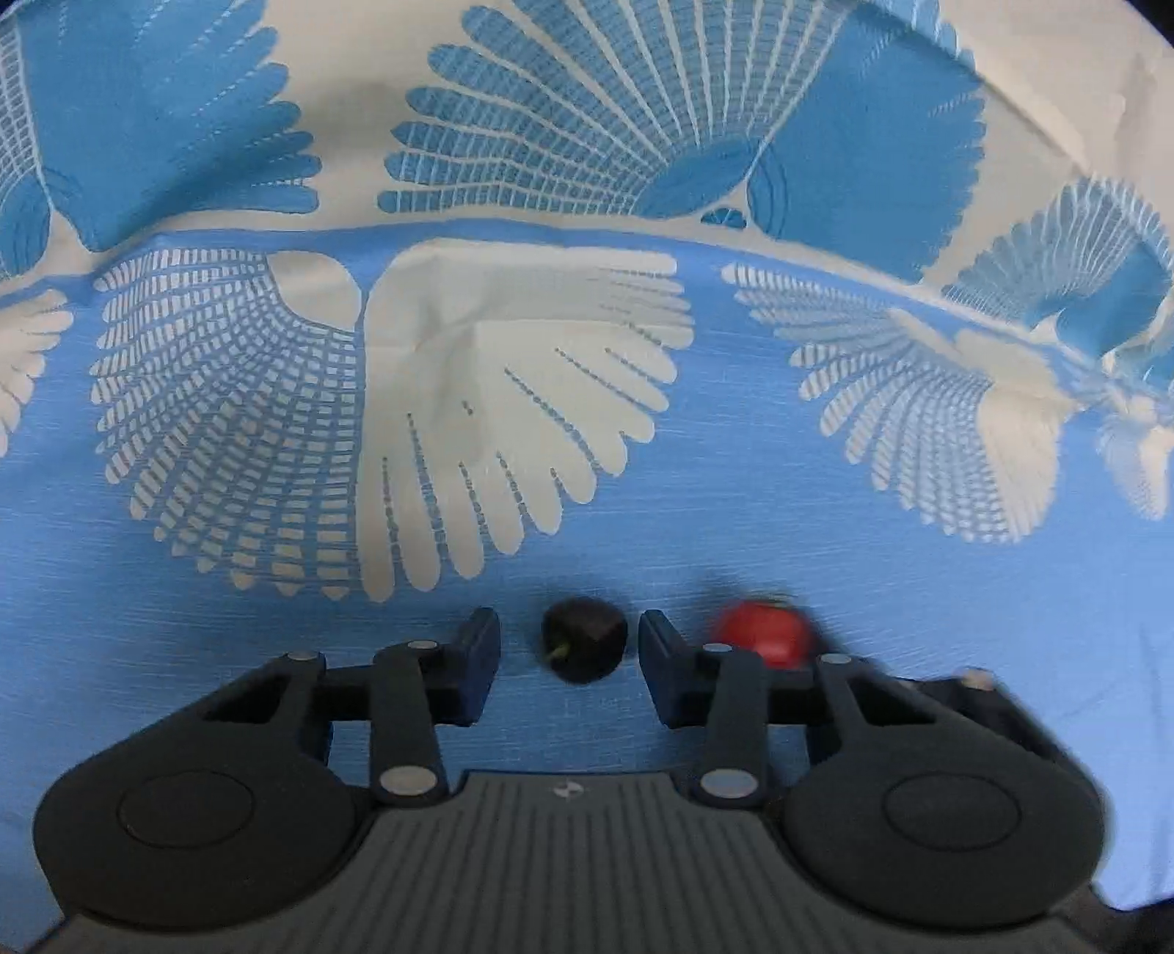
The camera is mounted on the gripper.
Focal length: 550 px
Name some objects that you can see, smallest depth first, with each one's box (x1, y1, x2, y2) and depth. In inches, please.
dark purple round fruit: [542, 597, 627, 684]; 6.3 in
blue patterned cloth: [0, 0, 1174, 945]; 7.4 in

